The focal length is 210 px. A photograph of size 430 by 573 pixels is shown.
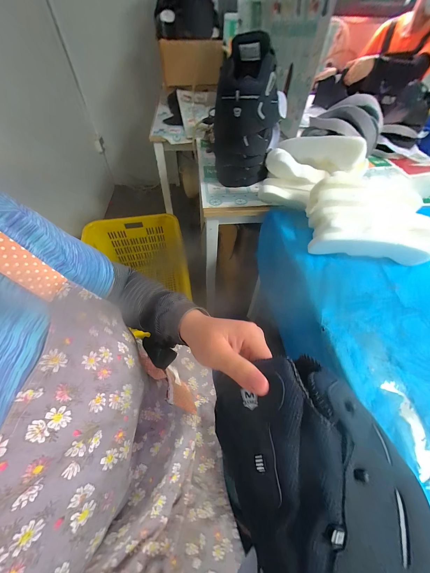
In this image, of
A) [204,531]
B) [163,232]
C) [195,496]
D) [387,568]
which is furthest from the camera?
[163,232]

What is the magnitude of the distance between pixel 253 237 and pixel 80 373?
0.781 metres

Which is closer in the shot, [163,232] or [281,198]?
[281,198]

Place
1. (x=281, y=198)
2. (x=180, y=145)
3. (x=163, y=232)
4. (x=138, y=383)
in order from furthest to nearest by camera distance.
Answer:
(x=163, y=232), (x=180, y=145), (x=281, y=198), (x=138, y=383)

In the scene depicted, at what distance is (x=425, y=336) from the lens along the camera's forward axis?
16.03 inches

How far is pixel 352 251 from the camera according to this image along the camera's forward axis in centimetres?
49.4

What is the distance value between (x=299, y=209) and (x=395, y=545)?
0.645 metres

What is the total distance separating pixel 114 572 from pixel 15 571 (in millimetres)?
285

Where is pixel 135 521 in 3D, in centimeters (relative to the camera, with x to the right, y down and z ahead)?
(-11.8, 35.2, 31.2)

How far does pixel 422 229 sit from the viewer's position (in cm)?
48.2

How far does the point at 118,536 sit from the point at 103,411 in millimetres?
235

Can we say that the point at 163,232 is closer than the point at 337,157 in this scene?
No

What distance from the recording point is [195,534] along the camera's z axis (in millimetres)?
369

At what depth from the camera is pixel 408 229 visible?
1.579 ft

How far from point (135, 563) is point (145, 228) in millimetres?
1242

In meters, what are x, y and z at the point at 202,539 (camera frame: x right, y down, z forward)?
(-0.022, 0.444, 0.367)

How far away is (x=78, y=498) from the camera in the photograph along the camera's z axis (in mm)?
184

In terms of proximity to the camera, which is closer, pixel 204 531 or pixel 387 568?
pixel 387 568

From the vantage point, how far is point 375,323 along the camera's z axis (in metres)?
0.420

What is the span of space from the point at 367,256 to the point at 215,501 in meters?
0.645

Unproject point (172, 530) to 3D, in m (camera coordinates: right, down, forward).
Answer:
(-0.073, 0.422, 0.361)

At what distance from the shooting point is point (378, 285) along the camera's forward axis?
47.5 cm

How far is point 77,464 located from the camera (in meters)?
0.190
